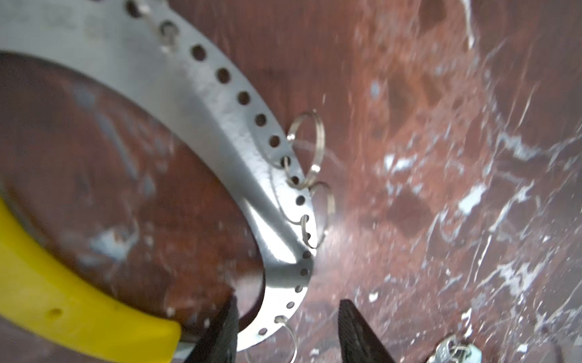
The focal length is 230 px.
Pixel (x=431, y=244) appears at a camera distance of 0.13 m.
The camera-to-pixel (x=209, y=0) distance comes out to 0.06 m.
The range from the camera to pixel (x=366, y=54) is 0.08 m.
